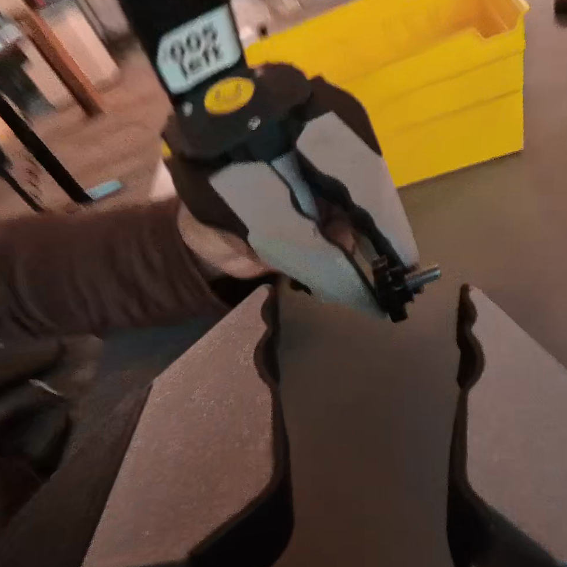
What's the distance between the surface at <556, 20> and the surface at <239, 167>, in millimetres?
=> Roughly 519 millimetres.
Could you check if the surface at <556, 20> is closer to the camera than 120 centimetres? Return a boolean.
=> True
